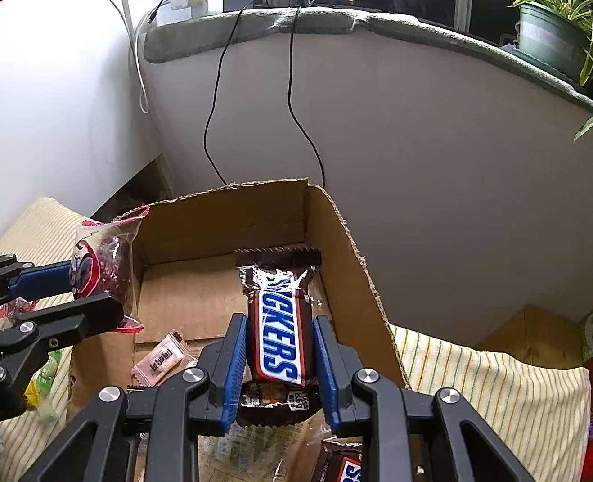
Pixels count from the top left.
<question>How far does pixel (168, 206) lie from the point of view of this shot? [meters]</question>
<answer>0.195 metres.</answer>
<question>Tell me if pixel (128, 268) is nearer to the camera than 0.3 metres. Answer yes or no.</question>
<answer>Yes.</answer>
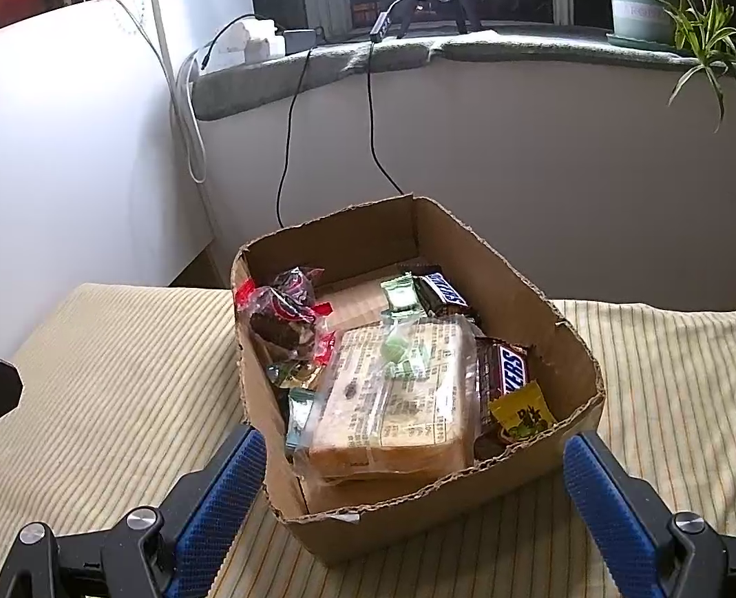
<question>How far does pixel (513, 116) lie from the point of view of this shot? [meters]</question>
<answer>0.507 metres.</answer>
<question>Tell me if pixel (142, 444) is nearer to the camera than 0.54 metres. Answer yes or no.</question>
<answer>Yes.</answer>
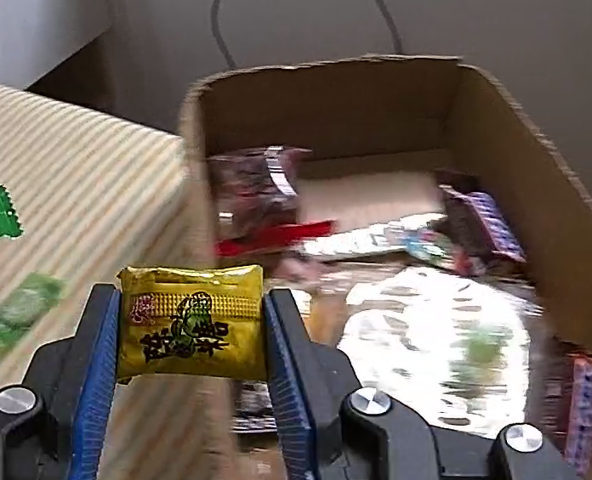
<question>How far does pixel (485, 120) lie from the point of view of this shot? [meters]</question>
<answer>0.281 metres.</answer>
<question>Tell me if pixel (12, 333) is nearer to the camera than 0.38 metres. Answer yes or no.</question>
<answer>Yes.</answer>
